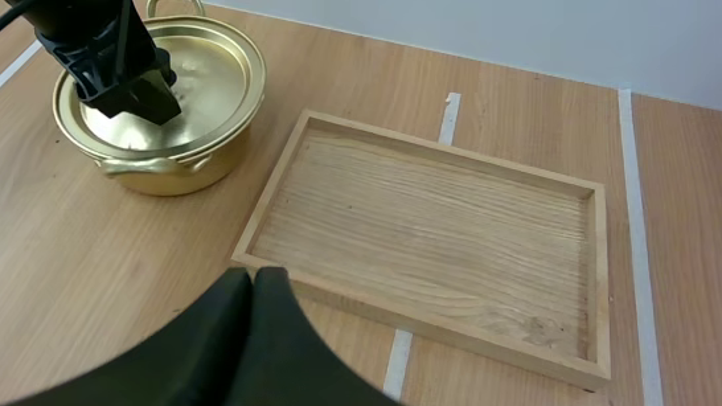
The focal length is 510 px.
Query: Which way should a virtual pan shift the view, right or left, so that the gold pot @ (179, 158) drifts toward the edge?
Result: Right
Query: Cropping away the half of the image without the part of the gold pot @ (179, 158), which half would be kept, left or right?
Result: Left
